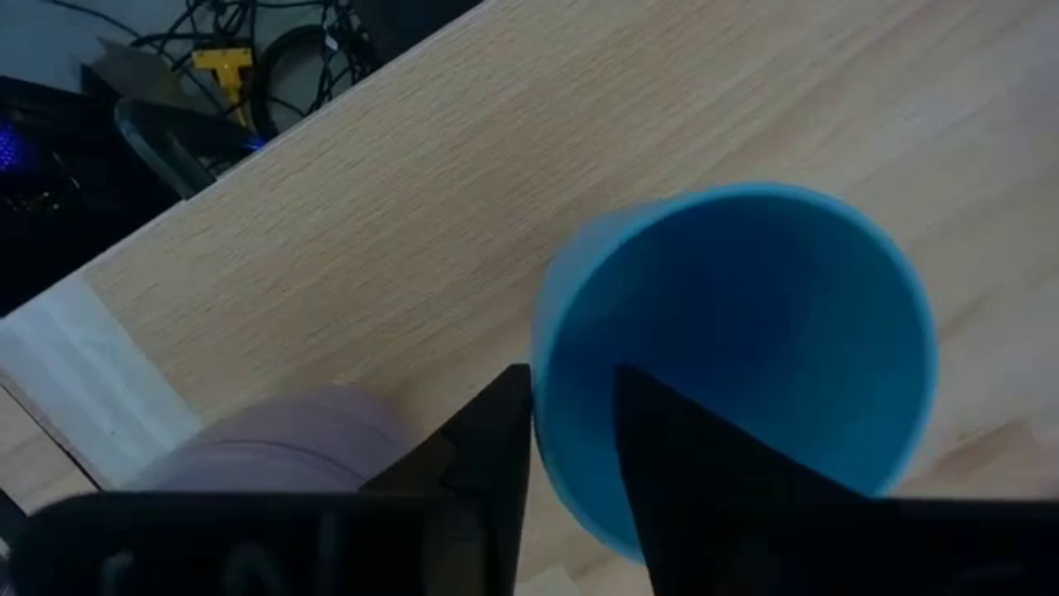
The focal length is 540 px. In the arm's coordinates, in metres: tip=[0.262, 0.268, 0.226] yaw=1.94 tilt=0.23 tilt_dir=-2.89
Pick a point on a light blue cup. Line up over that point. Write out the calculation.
Light blue cup: pixel (770, 353)
Spot straight below the gripper: (555, 324)
Gap right in the image ≈ 0.052 m
Gap up in the image ≈ 0.001 m
Image right, in the arm's axes = (cos(yaw), sin(yaw)) = (cos(1.94), sin(1.94)) = (-0.361, 0.933)
Image up, in the arm's axes = (-sin(yaw), cos(yaw)) = (-0.933, -0.361)
Move = gap right × image right + gap up × image up = 0.052 × (-0.361, 0.933) + 0.001 × (-0.933, -0.361) = (-0.020, 0.048) m
Goal = tip + move = (0.262, 0.268) + (-0.020, 0.048) = (0.242, 0.316) m
Length of the move = √((-0.020)² + 0.048²) = 0.052 m
Lined up before moving (within 0.02 m)? 0.052 ≥ 0.02, so no
